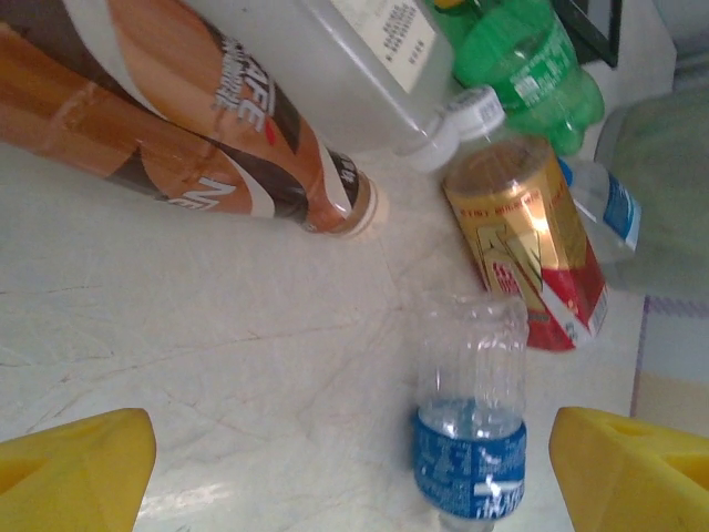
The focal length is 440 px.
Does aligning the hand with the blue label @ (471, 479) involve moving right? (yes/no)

yes

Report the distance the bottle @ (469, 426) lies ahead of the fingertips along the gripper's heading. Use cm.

10.5

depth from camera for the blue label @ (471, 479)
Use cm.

23.0

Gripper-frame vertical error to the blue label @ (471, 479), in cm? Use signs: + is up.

-13.0

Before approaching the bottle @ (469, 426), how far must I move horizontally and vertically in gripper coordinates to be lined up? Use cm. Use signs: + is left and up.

[-6.5, -10.7]

